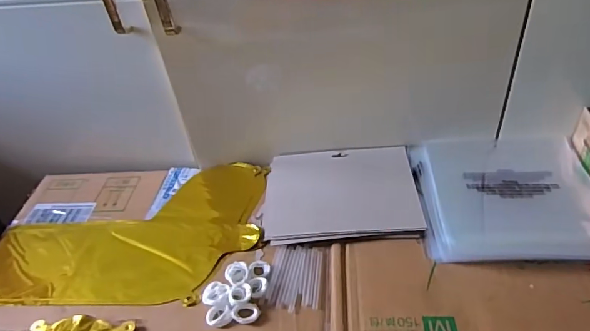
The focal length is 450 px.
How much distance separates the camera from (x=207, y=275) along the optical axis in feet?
1.778

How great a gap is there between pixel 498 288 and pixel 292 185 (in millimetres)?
308

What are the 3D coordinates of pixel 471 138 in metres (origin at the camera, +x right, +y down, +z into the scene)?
(0.269, -0.040, 0.676)

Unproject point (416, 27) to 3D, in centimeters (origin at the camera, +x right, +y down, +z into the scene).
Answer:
(18.7, -21.3, 68.8)

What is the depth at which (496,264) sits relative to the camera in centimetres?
51.5

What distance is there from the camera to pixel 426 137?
2.280 feet

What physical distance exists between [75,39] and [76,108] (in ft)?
0.546

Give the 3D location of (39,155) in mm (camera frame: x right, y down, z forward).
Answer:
(-577, -23, 1013)

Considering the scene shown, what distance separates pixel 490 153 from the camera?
674 millimetres

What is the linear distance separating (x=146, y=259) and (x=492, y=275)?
41.6 centimetres

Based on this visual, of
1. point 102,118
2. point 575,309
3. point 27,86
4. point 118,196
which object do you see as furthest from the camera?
point 102,118

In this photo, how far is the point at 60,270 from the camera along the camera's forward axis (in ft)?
1.895

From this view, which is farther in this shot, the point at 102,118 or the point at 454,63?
the point at 102,118

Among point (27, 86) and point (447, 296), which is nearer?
point (447, 296)

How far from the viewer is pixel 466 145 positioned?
0.681 meters

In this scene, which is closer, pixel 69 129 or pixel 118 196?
pixel 118 196

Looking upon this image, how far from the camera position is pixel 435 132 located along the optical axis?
0.691 meters

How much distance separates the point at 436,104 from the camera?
69.0 cm

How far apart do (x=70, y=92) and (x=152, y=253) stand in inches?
27.01

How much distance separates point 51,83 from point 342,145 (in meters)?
0.734

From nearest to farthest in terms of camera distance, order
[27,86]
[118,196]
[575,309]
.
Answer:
[575,309], [118,196], [27,86]

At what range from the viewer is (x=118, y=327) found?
1.616 feet

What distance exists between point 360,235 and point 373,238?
0.056ft
